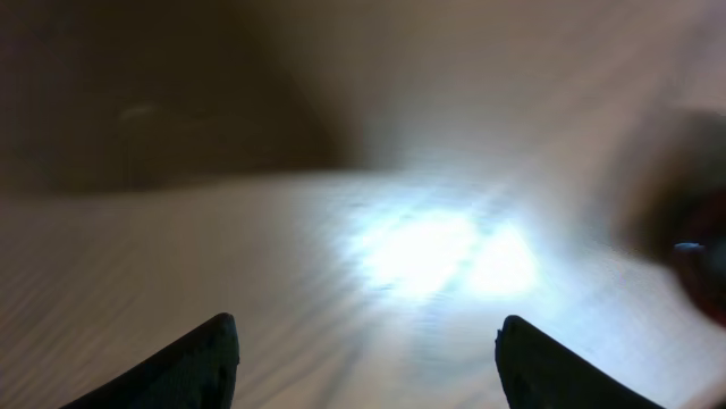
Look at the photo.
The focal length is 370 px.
Prompt: Can you tell how far point (396,99) is from the camera? [millimeters] Digits only.
Response: 138

Prompt: depth of point (570,190)
[millimeters] Digits only.
Response: 160

Prompt: Give me the depth of point (686,198). [millimeters] Digits only.
Response: 169

Prompt: For this image, determine the depth of point (362,58). [millimeters] Digits only.
Response: 132

Prompt: Tell me the distance from the viewpoint to point (306,288). [millimeters] Digits only.
Response: 159

Prompt: Let me check the distance from point (396,99) to point (570,190). [millimeters] Digits only.
Response: 87

Prompt: 79 millimetres: is point (369,335) farther than that from the camera? True or false?
Response: True

Prompt: What's the distance from my viewpoint to point (220,260)? [millimeters] Digits only.
Response: 150

